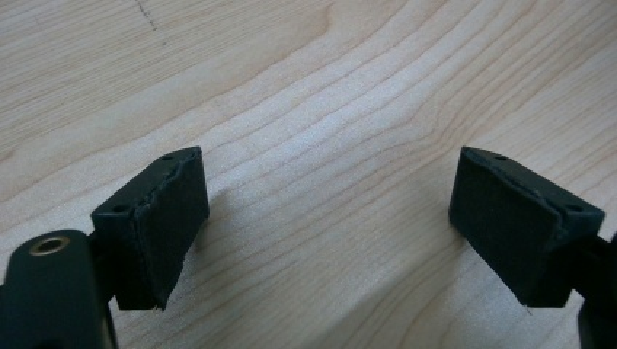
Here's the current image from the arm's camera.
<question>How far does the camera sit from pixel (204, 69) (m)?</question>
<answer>Pixel (204, 69) sits about 0.128 metres away.</answer>
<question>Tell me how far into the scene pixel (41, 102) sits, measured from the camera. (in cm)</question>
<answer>The camera is 12.0 centimetres from pixel (41, 102).</answer>
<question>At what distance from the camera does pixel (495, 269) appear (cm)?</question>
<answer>Approximately 7.6 centimetres.</answer>
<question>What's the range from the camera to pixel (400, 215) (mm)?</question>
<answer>Close to 105 millimetres.</answer>
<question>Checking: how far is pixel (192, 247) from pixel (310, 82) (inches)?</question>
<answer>About 3.0 inches, straight-line.</answer>
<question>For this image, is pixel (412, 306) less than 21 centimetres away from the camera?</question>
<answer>Yep</answer>
